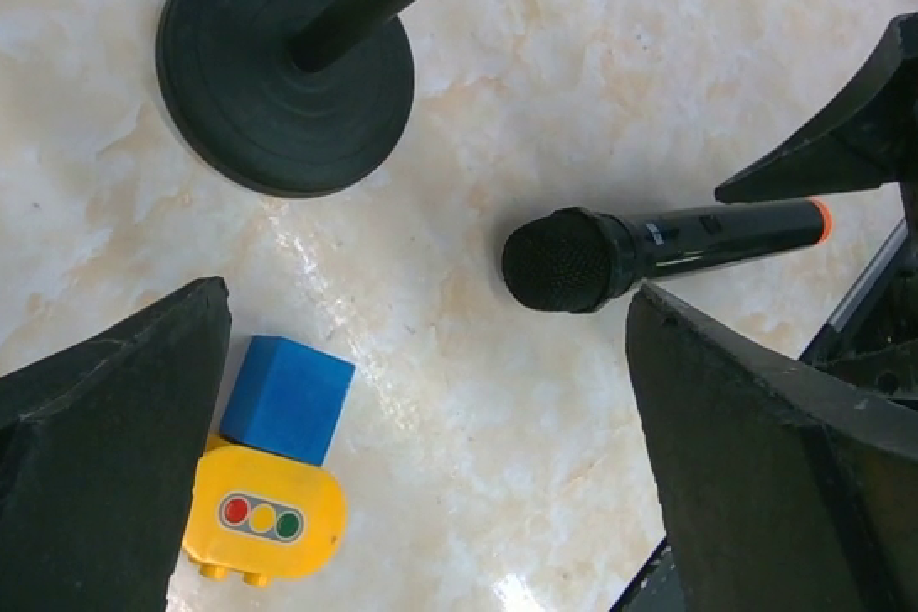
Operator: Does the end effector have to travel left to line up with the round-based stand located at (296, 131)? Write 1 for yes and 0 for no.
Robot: 1
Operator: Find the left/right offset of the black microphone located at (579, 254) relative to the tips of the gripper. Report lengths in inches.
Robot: right: 2.7in
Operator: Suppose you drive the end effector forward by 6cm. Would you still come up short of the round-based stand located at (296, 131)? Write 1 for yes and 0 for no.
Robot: 1
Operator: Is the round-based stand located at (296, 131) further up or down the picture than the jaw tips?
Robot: up
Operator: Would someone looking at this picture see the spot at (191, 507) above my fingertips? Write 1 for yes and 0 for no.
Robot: 0
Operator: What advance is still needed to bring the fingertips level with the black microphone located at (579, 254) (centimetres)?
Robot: about 11.0cm
